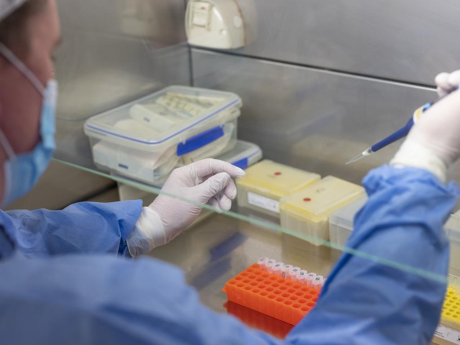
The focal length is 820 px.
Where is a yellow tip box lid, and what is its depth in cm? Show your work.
Location: (321, 198)
Opposite edges: (281, 210), (362, 187)
Span in the image = √((362 − 281)² + (210 − 187)²) = 84 px
Physical span ≈ 12.9 cm
Distance = focal length × physical span / span in the image = 820 × 12.9 / 84 = 125.9 cm
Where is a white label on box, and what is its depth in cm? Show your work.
Location: (263, 202)
Opposite edges: (247, 196), (279, 208)
Span in the image = √((279 − 247)² + (208 − 196)²) = 34 px
Physical span ≈ 4.8 cm
Distance = focal length × physical span / span in the image = 820 × 4.8 / 34 = 115.8 cm
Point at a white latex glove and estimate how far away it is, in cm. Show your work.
Location: (181, 211)
Opposite edges: (128, 247), (232, 165)
Span in the image = √((232 − 128)² + (247 − 165)²) = 132 px
Physical span ≈ 18.2 cm
Distance = focal length × physical span / span in the image = 820 × 18.2 / 132 = 113.1 cm
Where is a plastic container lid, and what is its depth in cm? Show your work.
Location: (165, 117)
Opposite edges: (86, 133), (241, 101)
Span in the image = √((241 − 86)² + (133 − 101)²) = 158 px
Physical span ≈ 27.5 cm
Distance = focal length × physical span / span in the image = 820 × 27.5 / 158 = 142.7 cm
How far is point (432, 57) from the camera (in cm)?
123.9
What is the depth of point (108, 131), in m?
1.397
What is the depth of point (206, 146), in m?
1.332
